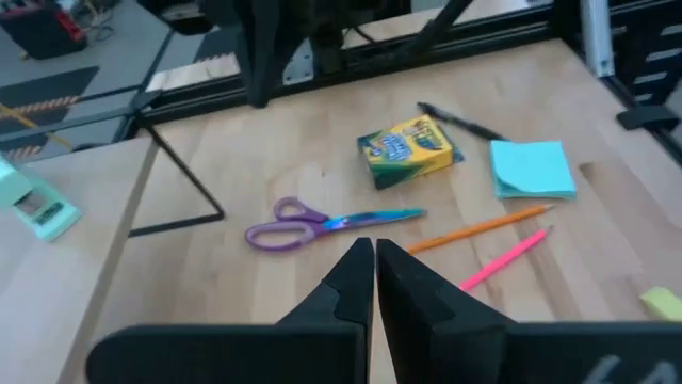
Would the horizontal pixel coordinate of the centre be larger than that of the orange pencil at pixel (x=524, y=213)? No.
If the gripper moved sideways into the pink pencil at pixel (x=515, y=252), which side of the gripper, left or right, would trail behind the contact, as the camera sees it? Left.
